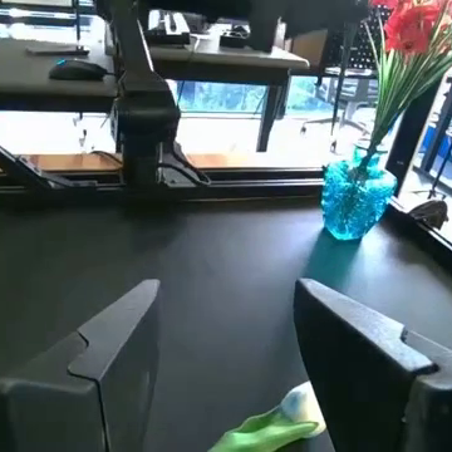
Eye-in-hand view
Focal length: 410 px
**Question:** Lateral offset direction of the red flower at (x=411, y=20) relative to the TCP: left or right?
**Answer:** right

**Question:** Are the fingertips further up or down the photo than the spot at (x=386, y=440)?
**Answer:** up

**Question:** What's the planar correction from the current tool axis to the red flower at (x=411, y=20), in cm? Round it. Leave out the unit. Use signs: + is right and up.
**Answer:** (19, 10)

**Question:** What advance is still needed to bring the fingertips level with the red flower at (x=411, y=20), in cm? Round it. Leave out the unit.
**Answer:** 33

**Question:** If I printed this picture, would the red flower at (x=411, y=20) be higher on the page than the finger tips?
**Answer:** yes

